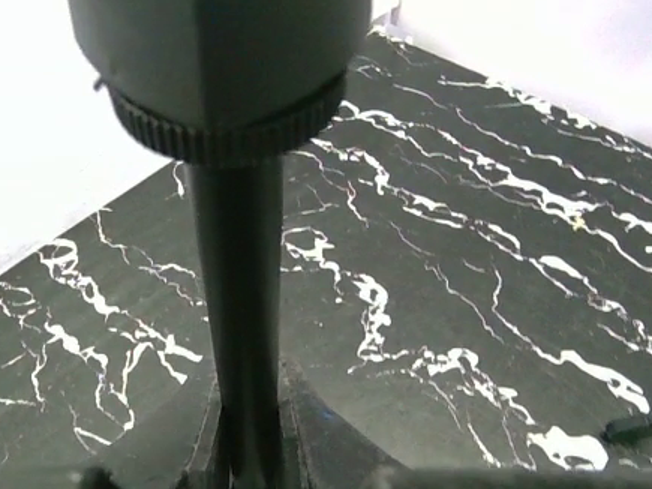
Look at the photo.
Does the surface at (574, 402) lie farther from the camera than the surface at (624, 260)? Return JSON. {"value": false}
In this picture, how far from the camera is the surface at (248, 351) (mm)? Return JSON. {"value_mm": 87}
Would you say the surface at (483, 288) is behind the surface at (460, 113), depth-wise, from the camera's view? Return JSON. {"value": false}
